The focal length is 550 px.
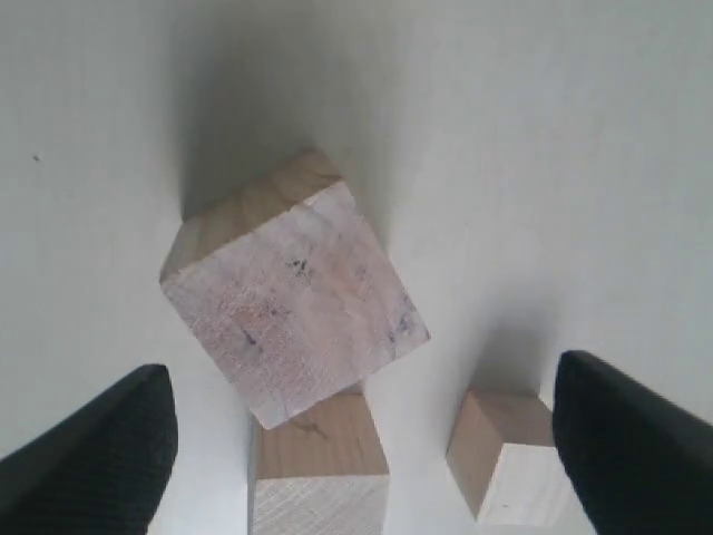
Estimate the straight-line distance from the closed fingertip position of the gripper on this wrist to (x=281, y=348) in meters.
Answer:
0.048

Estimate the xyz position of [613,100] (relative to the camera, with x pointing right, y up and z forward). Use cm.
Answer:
(10.8, 6.1, 23.2)

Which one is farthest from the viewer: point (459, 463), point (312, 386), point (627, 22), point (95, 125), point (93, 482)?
point (459, 463)

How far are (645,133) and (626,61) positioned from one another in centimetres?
3.3

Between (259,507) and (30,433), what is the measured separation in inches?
4.05

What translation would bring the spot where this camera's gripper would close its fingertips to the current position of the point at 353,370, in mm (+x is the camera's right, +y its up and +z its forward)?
(-2, -5, 49)

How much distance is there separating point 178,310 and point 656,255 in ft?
0.718

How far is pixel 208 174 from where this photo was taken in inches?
8.11

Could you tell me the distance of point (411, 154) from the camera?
0.726ft

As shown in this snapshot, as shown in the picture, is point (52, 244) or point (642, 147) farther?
point (642, 147)

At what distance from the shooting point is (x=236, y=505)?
0.255 m

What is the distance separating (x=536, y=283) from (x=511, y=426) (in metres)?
0.064

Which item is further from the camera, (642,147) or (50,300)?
(642,147)

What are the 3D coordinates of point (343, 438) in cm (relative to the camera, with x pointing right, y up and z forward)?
(-0.4, -7.6, 21.8)

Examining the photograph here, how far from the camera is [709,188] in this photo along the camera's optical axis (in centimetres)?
25.5

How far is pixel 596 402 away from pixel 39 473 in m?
0.088

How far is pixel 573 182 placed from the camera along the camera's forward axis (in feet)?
0.785

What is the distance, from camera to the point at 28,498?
0.071 m

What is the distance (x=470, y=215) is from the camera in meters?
0.235

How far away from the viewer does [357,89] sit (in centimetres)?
20.9

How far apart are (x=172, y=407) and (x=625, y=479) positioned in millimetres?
84

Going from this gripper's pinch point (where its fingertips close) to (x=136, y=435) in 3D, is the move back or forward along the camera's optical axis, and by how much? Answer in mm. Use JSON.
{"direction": "back", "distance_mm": 24}

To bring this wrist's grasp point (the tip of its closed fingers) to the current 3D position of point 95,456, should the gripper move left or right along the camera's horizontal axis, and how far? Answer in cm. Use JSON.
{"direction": "left", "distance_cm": 4.1}

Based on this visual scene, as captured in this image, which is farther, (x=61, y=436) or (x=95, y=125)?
(x=95, y=125)

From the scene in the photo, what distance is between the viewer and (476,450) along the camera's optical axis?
242mm

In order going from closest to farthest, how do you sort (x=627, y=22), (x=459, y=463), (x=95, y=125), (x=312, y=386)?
(x=312, y=386) → (x=95, y=125) → (x=627, y=22) → (x=459, y=463)

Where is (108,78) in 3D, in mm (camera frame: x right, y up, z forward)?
(-85, 58, 191)
